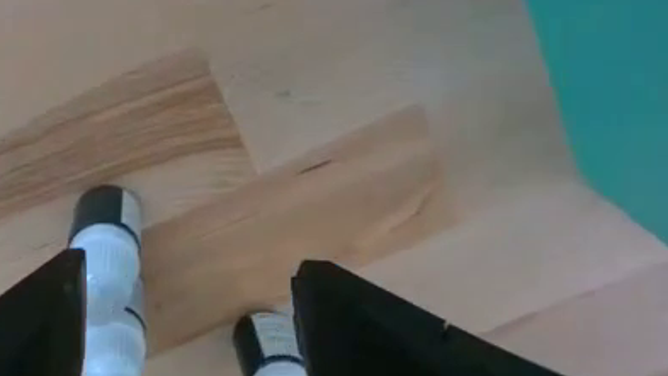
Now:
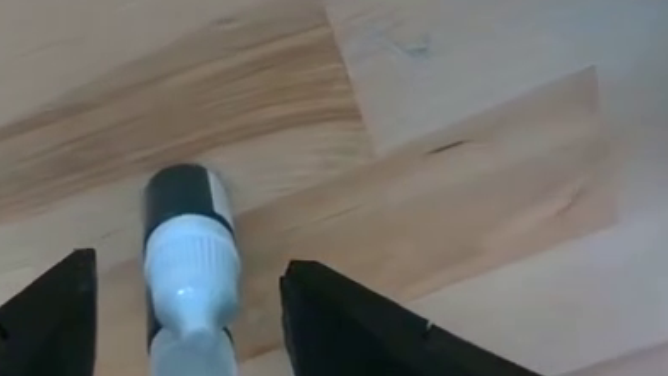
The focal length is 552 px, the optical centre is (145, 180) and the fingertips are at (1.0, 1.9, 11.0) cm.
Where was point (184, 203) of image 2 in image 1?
[99, 216]
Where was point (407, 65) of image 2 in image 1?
[275, 104]
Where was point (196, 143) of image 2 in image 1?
[116, 168]
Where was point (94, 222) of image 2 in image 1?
[36, 234]
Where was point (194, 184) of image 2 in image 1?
[111, 201]
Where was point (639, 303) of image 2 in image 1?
[488, 289]
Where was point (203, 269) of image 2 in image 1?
[106, 263]
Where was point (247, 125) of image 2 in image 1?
[155, 152]
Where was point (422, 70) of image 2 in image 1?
[288, 108]
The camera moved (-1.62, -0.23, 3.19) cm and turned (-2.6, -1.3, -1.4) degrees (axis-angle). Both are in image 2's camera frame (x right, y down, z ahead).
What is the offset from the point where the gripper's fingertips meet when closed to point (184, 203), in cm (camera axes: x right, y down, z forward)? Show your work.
Match in image 1: (99, 216)
Lens distortion: small
With the camera's turn undone = (99, 216) rotated by (2.6, 1.3, 1.4) degrees = (111, 190)
Disparity in x = 111 − 184 = -73 px
Pixels from centre = 111 − 145 = -34 px
Depth = (focal length × move right − pixels from centre × move ahead) / disparity = (552 × (-1.62) − (-34) × 3.19) / (-73) = (-894.24 − (-108.46)) / (-73) = -785.78 / (-73) = 10.8 cm
Right of the camera = (x − centre x) × depth / focal length = (184 − 145) × 10.8 / 552 = 0.8 cm
Down from the camera = (y − centre y) × depth / focal length = (203 − 180) × 10.8 / 552 = 0.5 cm
Offset = (right, down, depth) − fingertips = (0.8, 0.5, 10.8) − (1.0, 1.9, 11.0) = (-0.2, -1.4, -0.2) cm
Between the fingers? maybe
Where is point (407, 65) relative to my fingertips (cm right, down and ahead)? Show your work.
Match in image 1: (275, 104)
Lens distortion: small
With the camera's turn undone = (275, 104) rotated by (2.6, 1.3, 1.4) degrees = (291, 81)
Disparity in x = 291 − 407 = -116 px
Pixels from centre = 291 − 145 = 146 px
Depth = (focal length × move right − pixels from centre × move ahead) / disparity = (552 × (-1.62) − 146 × 3.19) / (-116) = (-894.24 − 465.74) / (-116) = -1359.98 / (-116) = 11.7 cm
Right of the camera = (x − centre x) × depth / focal length = (407 − 145) × 11.7 / 552 = 5.6 cm
Down from the camera = (y − centre y) × depth / focal length = (65 − 180) × 11.7 / 552 = -2.4 cm
Offset = (right, down, depth) − fingertips = (5.6, -2.4, 11.7) − (1.0, 1.9, 11.0) = (4.6, -4.3, 0.7) cm
Between the fingers? no
